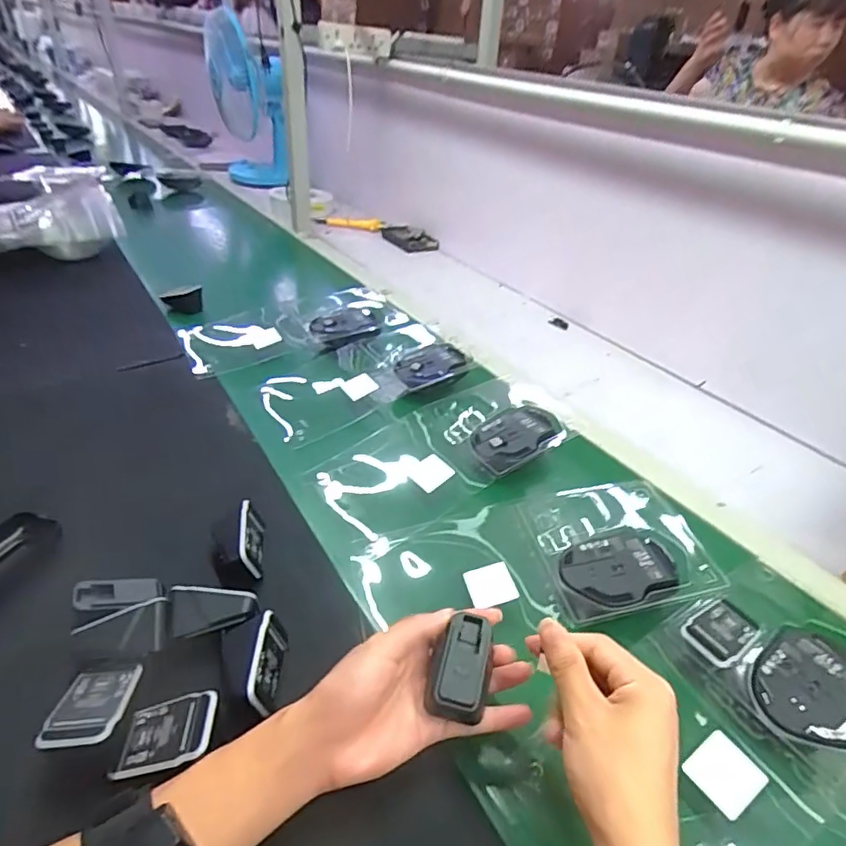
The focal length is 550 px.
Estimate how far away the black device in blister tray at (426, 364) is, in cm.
81.6
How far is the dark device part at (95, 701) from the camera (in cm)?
37.9
